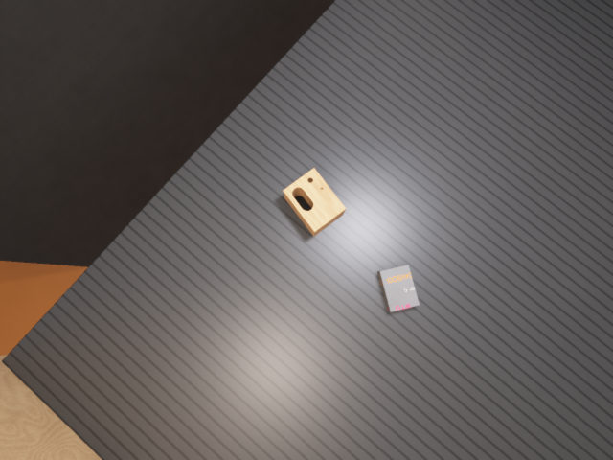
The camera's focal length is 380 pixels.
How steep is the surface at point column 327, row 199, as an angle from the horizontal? 0 deg
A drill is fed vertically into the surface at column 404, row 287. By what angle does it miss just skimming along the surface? 90 deg
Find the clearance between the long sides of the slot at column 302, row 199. 2 cm
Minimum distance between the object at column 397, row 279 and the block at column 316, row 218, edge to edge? 11 cm
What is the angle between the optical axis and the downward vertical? 8 deg
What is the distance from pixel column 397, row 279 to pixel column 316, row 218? 16 cm
